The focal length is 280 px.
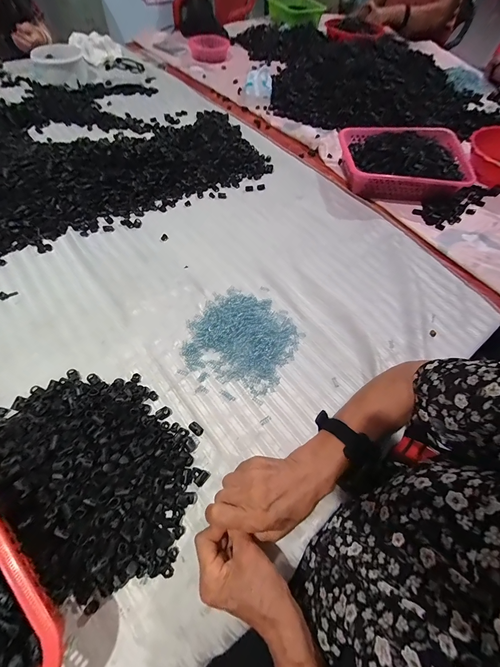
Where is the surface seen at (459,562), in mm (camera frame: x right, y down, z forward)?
(146, 160, 194)

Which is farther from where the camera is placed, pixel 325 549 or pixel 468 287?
pixel 468 287

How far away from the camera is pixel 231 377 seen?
1.450ft

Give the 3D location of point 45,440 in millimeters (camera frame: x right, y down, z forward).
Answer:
(-255, 133, 347)

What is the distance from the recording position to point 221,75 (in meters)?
1.02

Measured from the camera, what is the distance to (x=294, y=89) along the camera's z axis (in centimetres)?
93.0

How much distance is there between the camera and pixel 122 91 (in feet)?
3.03

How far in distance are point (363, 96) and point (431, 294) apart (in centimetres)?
71.2

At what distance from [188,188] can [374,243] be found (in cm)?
45.7

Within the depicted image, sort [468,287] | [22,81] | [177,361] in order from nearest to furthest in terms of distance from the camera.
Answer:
[177,361] < [468,287] < [22,81]

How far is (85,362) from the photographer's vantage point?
0.45 metres

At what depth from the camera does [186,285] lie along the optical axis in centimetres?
53.2

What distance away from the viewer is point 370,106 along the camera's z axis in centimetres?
85.6

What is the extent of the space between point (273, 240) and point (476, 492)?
52.4 cm

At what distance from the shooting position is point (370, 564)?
25.7 centimetres

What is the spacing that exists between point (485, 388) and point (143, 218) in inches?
26.04

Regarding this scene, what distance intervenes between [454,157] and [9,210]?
3.492ft

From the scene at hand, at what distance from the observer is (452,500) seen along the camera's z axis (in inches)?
8.89

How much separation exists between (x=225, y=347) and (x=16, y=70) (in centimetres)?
131.8

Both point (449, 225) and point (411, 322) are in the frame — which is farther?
point (449, 225)

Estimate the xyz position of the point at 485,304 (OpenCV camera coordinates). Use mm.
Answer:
(479, -58, 564)

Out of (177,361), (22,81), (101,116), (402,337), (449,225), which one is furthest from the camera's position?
(22,81)

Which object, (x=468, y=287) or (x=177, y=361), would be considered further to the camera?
(x=468, y=287)
